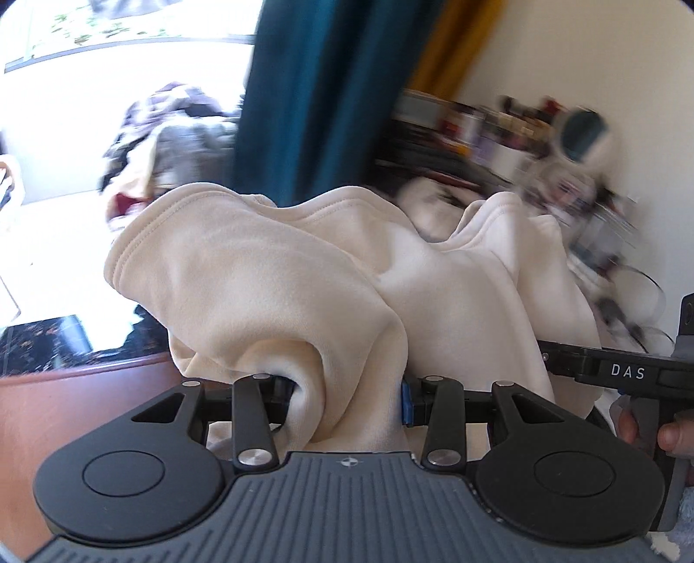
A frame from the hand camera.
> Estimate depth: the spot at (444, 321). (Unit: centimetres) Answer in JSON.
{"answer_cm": 13.7}
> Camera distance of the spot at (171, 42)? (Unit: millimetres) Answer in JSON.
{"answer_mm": 1315}
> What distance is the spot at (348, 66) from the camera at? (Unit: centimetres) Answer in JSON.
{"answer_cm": 50.0}
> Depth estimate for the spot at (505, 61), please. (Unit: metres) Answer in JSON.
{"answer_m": 0.889}
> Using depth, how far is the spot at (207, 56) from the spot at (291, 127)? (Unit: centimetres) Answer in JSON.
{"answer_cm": 162.8}
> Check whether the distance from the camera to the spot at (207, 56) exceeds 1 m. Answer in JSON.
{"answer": true}
